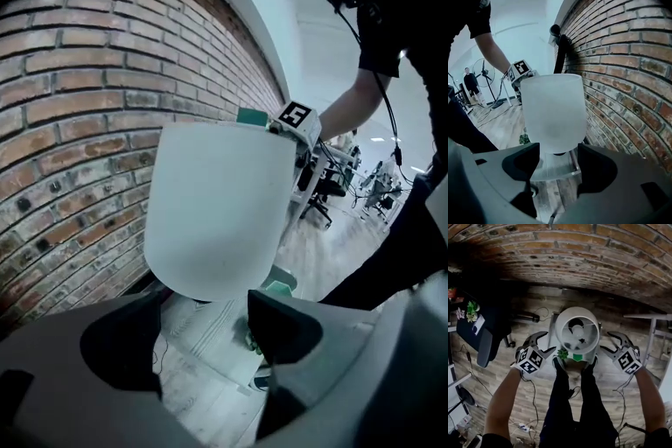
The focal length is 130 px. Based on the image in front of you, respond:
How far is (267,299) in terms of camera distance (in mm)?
74

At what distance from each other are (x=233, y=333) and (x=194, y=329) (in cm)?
9.6

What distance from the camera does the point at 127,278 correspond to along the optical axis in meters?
0.481

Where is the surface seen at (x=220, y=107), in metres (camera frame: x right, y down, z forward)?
(-0.001, -0.602, 0.566)

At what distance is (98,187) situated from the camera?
0.262 metres

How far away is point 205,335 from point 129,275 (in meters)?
0.445

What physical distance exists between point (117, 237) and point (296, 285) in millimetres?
607

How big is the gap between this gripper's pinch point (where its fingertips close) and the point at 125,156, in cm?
41.8

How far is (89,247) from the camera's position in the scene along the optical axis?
0.945 feet

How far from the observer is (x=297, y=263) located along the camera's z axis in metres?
1.031

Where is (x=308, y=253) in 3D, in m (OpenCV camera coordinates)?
(0.794, 0.270, 1.146)

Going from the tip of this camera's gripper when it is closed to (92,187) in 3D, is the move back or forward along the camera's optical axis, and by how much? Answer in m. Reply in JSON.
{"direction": "forward", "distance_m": 0.137}

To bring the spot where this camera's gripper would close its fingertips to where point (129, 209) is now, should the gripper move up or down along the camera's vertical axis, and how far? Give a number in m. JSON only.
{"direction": "up", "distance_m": 0.104}

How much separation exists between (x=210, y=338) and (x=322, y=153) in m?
0.708

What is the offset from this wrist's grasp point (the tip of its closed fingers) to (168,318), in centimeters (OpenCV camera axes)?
(-12.3, 17.5, 15.2)

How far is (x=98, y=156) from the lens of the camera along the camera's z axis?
23.0 centimetres

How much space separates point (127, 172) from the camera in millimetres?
329

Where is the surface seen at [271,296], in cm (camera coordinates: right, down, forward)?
(3.1, 4.5, 7.7)

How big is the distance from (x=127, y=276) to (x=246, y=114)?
925 millimetres

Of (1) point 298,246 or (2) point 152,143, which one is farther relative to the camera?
(1) point 298,246

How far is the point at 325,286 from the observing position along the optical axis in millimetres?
922

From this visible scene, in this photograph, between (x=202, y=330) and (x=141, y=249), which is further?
(x=141, y=249)

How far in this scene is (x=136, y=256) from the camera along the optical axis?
1.605ft

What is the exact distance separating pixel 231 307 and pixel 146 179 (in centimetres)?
47.9

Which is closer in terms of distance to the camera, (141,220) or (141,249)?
(141,220)

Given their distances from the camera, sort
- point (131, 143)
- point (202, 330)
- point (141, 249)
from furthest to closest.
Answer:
point (141, 249)
point (131, 143)
point (202, 330)

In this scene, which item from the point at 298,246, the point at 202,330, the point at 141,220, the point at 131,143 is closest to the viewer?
the point at 202,330
